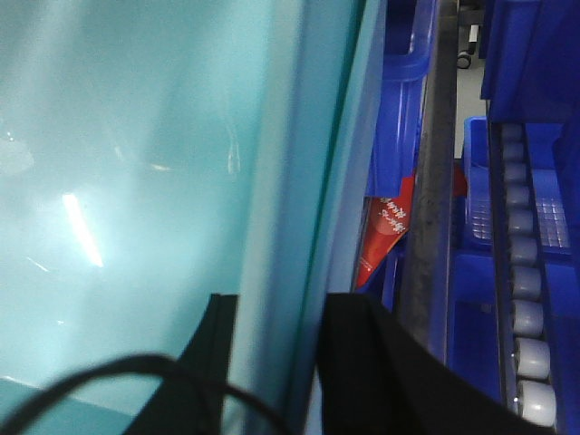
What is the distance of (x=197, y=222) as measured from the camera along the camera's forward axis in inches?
8.13

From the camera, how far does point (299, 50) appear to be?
8.8 centimetres

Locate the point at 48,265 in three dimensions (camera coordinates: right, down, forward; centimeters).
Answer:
(-11.6, 3.0, 21.6)

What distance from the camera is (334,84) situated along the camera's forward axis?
0.113 meters

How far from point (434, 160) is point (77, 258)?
35.5cm

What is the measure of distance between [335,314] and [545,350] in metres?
0.339

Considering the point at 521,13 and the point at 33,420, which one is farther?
the point at 521,13

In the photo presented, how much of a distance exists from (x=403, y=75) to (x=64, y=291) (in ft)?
0.875

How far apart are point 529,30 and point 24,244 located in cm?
42.2

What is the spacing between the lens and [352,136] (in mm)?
117

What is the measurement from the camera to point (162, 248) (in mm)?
208

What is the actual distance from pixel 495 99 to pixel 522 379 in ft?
0.977

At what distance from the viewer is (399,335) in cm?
9.0

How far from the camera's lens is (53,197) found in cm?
21.6

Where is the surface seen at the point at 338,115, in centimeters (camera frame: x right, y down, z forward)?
(1.3, -2.3, 11.7)

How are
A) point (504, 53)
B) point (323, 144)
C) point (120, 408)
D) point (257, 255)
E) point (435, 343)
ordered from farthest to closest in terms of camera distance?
1. point (504, 53)
2. point (435, 343)
3. point (120, 408)
4. point (323, 144)
5. point (257, 255)

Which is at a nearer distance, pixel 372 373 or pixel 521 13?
pixel 372 373

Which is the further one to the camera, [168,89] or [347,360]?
[168,89]

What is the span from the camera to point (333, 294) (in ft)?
0.354

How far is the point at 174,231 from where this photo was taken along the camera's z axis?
20.7cm

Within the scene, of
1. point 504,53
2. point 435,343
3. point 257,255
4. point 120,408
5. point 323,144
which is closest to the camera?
point 257,255

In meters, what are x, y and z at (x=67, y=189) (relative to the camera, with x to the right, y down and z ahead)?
(-0.107, -0.006, 0.216)

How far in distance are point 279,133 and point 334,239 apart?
0.033 m
